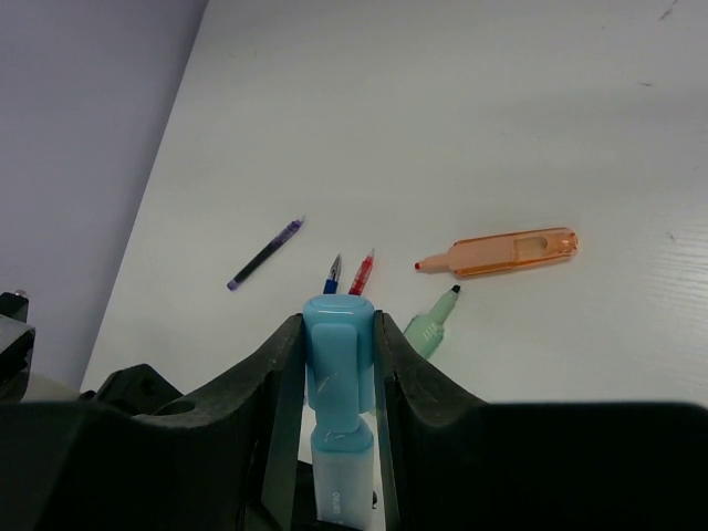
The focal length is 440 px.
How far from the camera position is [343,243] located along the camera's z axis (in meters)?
0.403

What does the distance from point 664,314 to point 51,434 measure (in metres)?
0.292

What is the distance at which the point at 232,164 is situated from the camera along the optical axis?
1.788 feet

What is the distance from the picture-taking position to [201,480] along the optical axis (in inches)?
2.13

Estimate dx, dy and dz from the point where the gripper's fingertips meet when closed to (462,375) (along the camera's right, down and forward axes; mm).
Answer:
(80, 56, 157)

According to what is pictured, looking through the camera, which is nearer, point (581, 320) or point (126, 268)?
point (581, 320)

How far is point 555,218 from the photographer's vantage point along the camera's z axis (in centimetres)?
29.6

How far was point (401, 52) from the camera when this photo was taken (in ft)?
1.392

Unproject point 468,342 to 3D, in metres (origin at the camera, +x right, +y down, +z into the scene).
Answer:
(0.080, 0.052, 0.310)

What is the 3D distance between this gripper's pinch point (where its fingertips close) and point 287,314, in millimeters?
281

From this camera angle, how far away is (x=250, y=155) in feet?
1.730

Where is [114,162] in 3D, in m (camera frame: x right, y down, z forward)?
(-0.362, -0.160, 0.649)

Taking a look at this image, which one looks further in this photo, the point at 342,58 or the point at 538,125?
the point at 342,58

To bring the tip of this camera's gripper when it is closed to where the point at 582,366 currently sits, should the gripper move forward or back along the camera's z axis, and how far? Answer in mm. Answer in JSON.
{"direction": "forward", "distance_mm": 115}

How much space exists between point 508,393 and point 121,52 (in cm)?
69.0

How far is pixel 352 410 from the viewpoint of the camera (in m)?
0.143

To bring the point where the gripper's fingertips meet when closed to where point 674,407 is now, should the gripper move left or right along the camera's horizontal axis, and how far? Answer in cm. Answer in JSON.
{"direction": "right", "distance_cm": 3.0}

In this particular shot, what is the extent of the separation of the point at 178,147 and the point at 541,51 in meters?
0.505

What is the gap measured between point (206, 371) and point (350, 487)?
350 millimetres

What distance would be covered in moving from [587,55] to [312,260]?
277mm

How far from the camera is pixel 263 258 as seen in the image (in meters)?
0.457

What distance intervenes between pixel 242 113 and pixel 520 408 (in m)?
0.591

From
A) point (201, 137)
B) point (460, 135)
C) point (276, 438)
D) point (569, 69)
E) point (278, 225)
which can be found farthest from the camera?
point (201, 137)

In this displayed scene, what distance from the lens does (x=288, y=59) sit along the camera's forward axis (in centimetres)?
53.6

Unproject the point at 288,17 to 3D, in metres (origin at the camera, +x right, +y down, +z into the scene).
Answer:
(-0.088, -0.326, 0.561)

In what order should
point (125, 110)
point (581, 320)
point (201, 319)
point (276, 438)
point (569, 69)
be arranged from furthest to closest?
point (125, 110) → point (201, 319) → point (569, 69) → point (581, 320) → point (276, 438)
